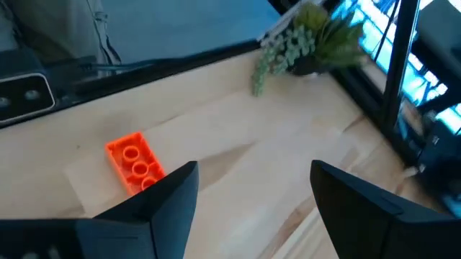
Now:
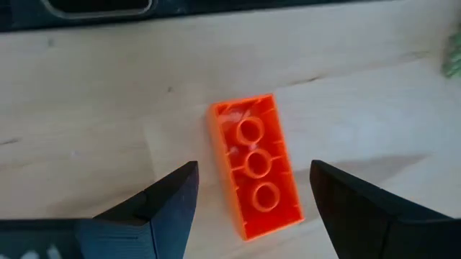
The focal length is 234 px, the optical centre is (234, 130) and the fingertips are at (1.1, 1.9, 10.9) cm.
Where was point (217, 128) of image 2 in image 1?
[111, 157]
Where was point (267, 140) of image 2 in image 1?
[144, 156]
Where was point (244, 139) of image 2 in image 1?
[129, 159]
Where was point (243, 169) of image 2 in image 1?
[132, 175]
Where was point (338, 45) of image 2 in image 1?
[184, 96]
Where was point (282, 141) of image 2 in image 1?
[152, 153]
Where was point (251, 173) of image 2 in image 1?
[137, 175]
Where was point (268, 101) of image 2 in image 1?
[137, 134]
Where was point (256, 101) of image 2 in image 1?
[130, 136]
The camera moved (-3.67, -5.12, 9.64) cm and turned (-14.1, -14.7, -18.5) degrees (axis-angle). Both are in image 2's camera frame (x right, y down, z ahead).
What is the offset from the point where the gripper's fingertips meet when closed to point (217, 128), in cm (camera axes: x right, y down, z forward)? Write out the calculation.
In image 1: (111, 157)
Lens distortion: small
Without the rotation = (111, 157) rotated by (14.1, 14.7, 18.5) degrees = (185, 72)
Disparity in y = 72 − 128 = -56 px
Pixels from centre = 72 − 130 = -58 px
Depth = (focal length × move down − pixels from centre × move ahead) ÷ disparity = (234 × (-5.12) − (-58) × 9.64) ÷ (-56) = (-1198.08 − (-559.12)) ÷ (-56) = -638.96 ÷ (-56) = 11.4 cm
Right of the camera = (x − centre x) × depth ÷ focal length = (217 − 234) × 11.4 ÷ 234 = -0.8 cm
Down from the camera = (y − centre y) × depth ÷ focal length = (128 − 130) × 11.4 ÷ 234 = -0.1 cm
From the fingertips = (right, down, depth) − fingertips = (-0.8, -0.1, 11.4) − (1.1, 1.9, 10.9) = (-1.9, -2.0, 0.5) cm
Between the fingers? maybe
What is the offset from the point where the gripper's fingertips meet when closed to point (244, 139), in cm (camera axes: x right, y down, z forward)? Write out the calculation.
In image 1: (129, 159)
Lens distortion: small
Without the rotation = (129, 159) rotated by (14.1, 14.7, 18.5) degrees = (199, 78)
Disparity in y = 78 − 139 = -61 px
Pixels from centre = 78 − 130 = -52 px
Depth = (focal length × move down − pixels from centre × move ahead) ÷ disparity = (234 × (-5.12) − (-52) × 9.64) ÷ (-61) = (-1198.08 − (-501.28)) ÷ (-61) = -696.8 ÷ (-61) = 11.4 cm
Right of the camera = (x − centre x) × depth ÷ focal length = (244 − 234) × 11.4 ÷ 234 = 0.5 cm
Down from the camera = (y − centre y) × depth ÷ focal length = (139 − 130) × 11.4 ÷ 234 = 0.4 cm
From the fingertips = (right, down, depth) − fingertips = (0.5, 0.4, 11.4) − (1.1, 1.9, 10.9) = (-0.6, -1.5, 0.5) cm
Between the fingers? maybe
